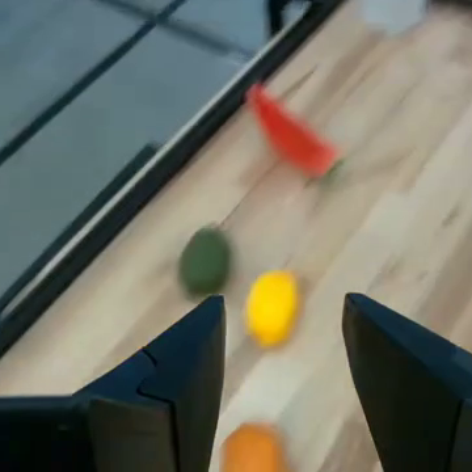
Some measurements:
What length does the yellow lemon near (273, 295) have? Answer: Probably 69 mm.
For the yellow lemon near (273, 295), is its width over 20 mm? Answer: Yes
